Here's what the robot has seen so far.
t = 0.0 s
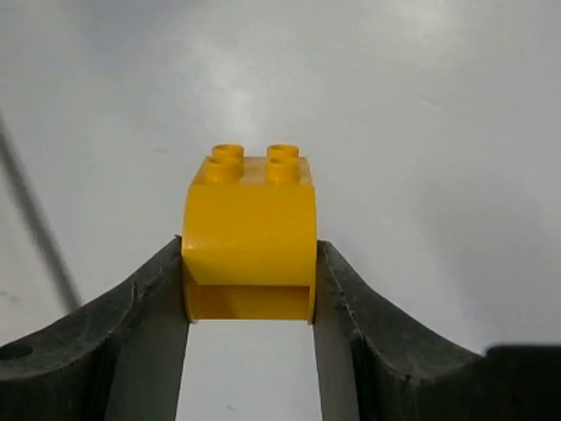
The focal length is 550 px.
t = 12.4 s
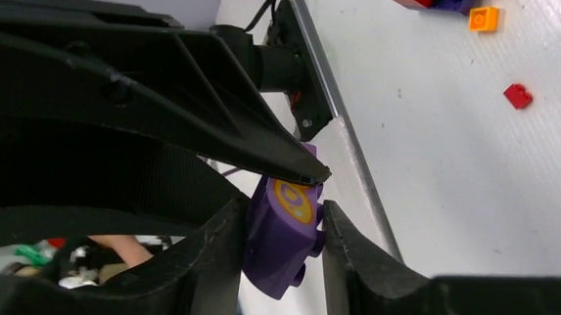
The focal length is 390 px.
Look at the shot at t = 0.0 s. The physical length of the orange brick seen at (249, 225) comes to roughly 45 mm.
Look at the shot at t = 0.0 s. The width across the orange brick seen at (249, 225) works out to 32 mm.
